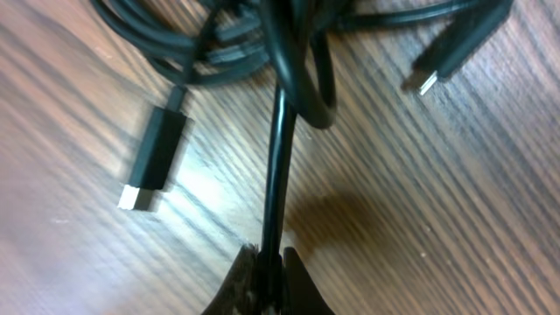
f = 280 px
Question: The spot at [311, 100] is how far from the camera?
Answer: Approximately 66 mm.

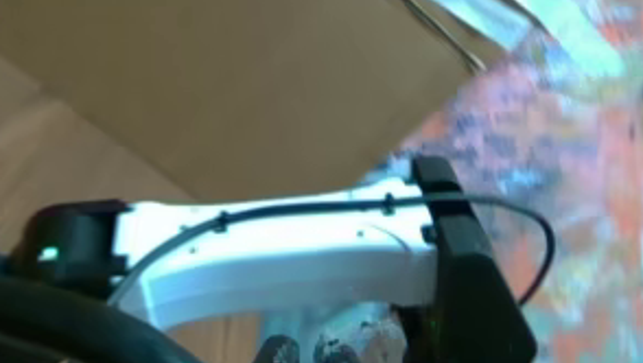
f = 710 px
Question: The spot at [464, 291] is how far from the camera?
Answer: Approximately 412 mm.

